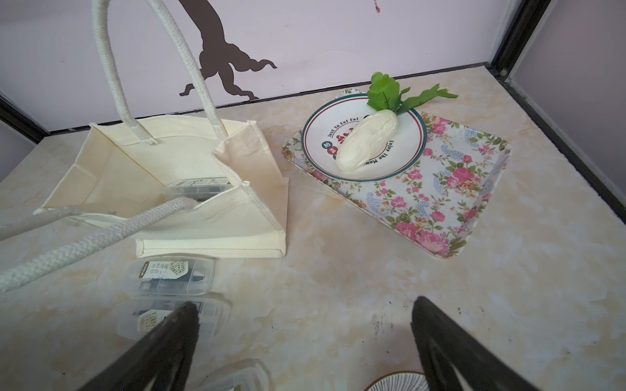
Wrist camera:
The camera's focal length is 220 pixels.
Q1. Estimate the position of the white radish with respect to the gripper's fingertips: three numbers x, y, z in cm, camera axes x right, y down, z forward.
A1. (8.6, -11.0, 22.6)

